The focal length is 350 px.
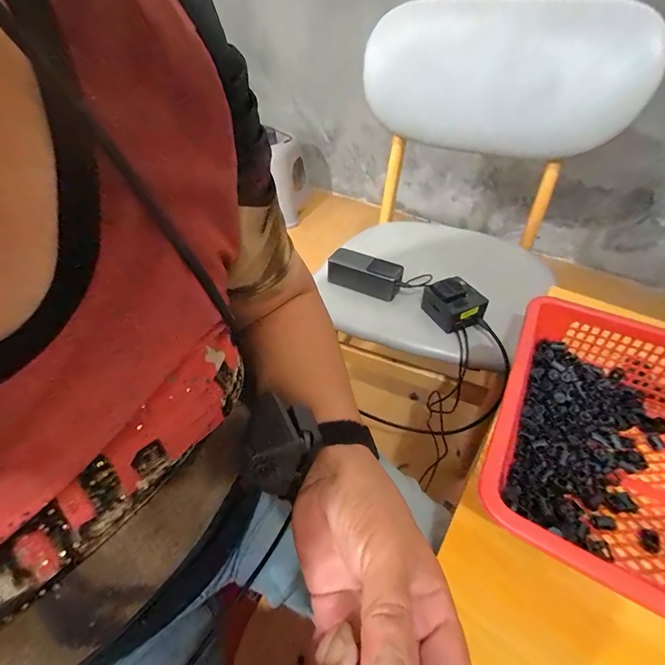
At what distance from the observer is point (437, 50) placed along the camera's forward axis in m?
0.762

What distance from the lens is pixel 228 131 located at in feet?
0.609

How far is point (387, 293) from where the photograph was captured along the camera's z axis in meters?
0.599

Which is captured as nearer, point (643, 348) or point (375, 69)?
point (643, 348)

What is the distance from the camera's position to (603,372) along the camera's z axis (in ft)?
1.054

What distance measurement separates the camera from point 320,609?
0.186 meters

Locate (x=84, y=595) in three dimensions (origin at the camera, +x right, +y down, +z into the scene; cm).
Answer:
(-12.9, 13.7, 18.0)

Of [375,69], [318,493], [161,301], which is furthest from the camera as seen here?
[375,69]

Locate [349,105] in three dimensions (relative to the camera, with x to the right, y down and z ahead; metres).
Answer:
(0.079, -1.049, 1.596)

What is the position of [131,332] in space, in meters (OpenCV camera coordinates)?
(-0.094, 0.000, 0.161)

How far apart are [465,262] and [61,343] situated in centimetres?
73.9

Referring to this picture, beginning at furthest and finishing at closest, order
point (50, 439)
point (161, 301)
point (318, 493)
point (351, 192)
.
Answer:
point (351, 192)
point (318, 493)
point (161, 301)
point (50, 439)

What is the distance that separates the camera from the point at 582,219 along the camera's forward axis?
1202mm

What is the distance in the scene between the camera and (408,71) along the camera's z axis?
2.747ft

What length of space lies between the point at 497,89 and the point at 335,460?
83.7cm

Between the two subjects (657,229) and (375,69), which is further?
(657,229)

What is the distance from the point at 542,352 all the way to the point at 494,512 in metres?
0.188

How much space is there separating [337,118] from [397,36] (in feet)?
2.943

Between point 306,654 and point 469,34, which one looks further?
point 469,34

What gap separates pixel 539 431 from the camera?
28.8 centimetres

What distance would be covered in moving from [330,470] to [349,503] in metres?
0.028

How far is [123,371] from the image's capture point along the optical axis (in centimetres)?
16.0

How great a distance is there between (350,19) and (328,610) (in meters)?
1.891
